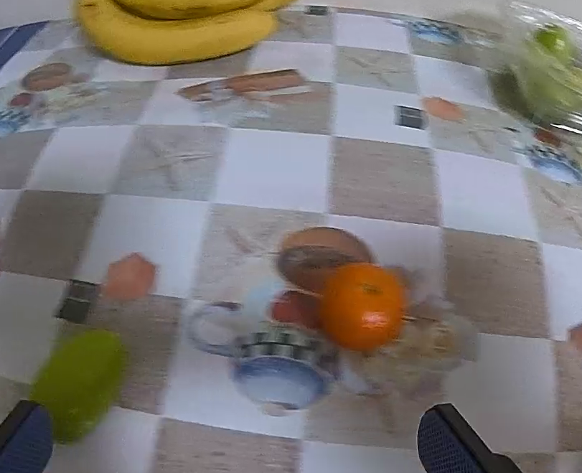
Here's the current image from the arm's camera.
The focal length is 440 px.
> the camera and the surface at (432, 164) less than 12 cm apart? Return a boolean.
false
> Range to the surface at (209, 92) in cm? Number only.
30.6
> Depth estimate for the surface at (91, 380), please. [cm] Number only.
16.4
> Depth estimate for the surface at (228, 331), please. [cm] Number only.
20.7
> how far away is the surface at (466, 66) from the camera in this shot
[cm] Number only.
33.9
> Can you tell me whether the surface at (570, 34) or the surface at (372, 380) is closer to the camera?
surface at (372, 380)
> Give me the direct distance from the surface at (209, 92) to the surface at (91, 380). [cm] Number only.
21.9
